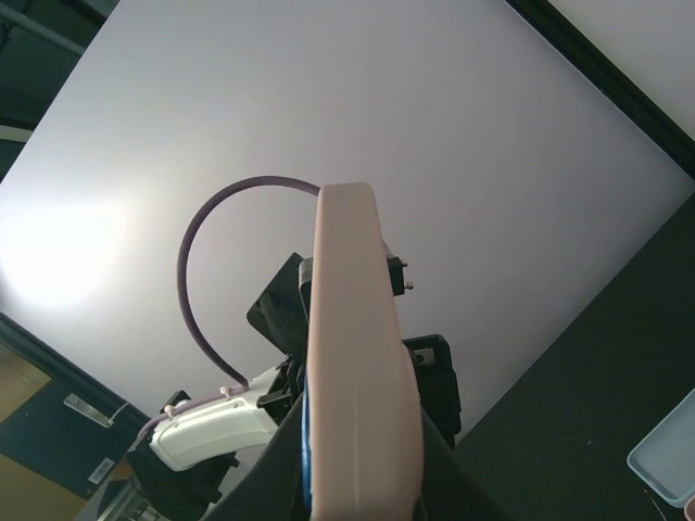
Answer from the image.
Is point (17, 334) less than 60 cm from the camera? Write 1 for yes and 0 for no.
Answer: 0
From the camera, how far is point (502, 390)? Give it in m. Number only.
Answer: 0.82
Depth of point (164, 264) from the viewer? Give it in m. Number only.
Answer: 0.76
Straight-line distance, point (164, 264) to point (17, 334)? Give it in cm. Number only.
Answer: 31
